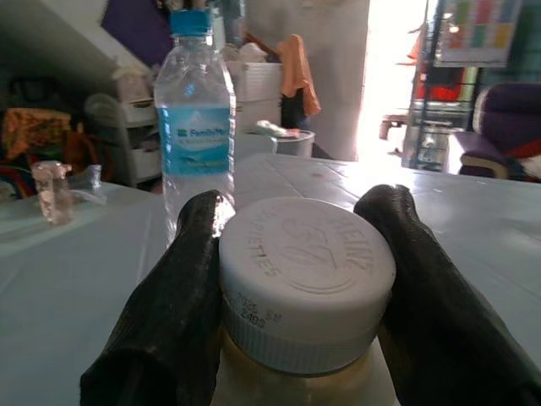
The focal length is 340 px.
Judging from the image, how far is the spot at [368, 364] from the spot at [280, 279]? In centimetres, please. 3.0 cm
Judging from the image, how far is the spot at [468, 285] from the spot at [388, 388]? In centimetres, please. 3.0 cm
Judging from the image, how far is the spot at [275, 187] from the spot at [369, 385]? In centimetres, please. 47.9 cm
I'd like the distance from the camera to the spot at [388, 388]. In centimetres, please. 7.4 cm
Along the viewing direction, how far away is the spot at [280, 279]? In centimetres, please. 6.2 cm
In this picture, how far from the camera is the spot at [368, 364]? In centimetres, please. 7.3 cm
